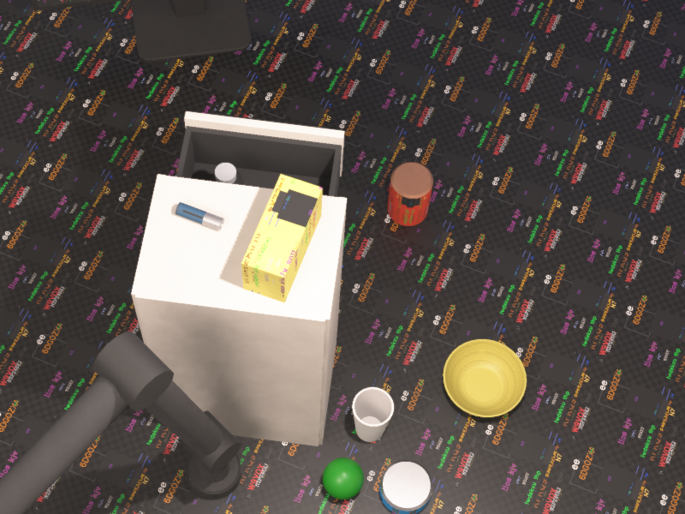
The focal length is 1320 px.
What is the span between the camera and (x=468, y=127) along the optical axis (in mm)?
2479

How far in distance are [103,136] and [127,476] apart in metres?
0.656

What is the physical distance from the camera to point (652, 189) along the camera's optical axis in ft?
7.974

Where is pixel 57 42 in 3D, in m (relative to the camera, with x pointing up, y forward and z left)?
(0.412, 2.535, 0.547)

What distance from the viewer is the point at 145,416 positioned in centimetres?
220.1

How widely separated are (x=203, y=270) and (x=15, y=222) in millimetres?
722

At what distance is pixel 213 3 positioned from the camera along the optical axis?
257.6cm

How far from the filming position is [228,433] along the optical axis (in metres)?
2.002

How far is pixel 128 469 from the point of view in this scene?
2158 millimetres

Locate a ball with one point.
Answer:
[342, 478]

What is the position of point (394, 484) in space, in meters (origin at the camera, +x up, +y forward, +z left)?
(-0.367, 2.126, -0.084)

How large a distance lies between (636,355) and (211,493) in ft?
2.513

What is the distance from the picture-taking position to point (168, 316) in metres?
1.783

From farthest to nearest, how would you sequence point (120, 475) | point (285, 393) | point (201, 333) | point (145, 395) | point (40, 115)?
1. point (40, 115)
2. point (120, 475)
3. point (285, 393)
4. point (201, 333)
5. point (145, 395)

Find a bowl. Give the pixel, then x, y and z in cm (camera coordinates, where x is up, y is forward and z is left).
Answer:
[485,378], at (-20.6, 224.7, -24.3)

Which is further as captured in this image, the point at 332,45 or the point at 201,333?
the point at 332,45

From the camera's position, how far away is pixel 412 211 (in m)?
2.325

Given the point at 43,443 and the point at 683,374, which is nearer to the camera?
the point at 43,443

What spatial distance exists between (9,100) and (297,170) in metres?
0.774
